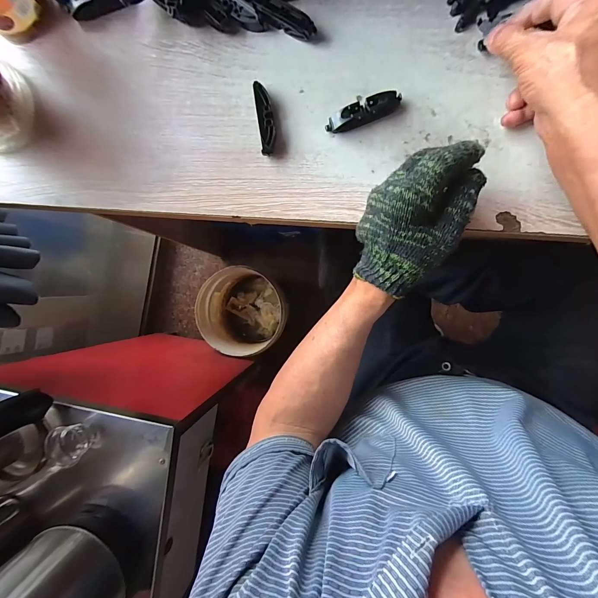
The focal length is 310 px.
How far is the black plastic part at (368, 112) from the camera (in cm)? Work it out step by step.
Edges: (325, 126), (401, 95)
Actual size ≈ 9.0 cm
Size in the image = √((401 − 325)² + (126 − 95)²) = 82 px
Depth = focal length × actual size / size in the image = 310 × 9.0 / 82 = 34.0 cm
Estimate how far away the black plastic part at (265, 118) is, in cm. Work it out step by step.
Edges: (260, 83), (270, 155)
Actual size ≈ 8.3 cm
Size in the image = √((270 − 260)² + (155 − 83)²) = 73 px
Depth = focal length × actual size / size in the image = 310 × 8.3 / 73 = 35.2 cm
